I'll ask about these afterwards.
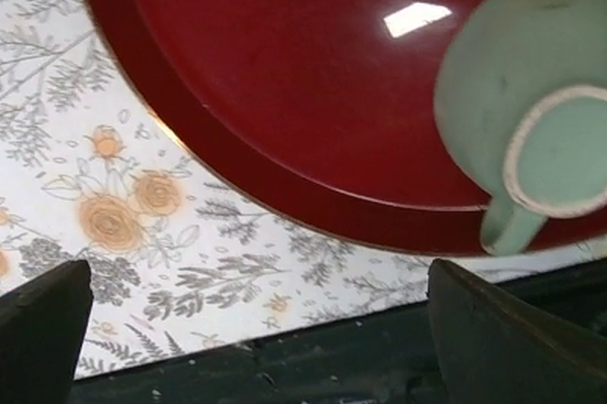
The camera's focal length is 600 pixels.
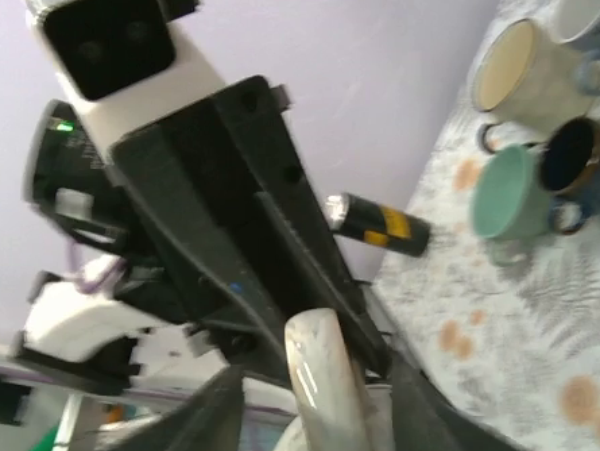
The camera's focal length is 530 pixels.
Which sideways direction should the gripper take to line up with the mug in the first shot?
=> Right
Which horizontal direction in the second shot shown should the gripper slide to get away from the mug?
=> Left
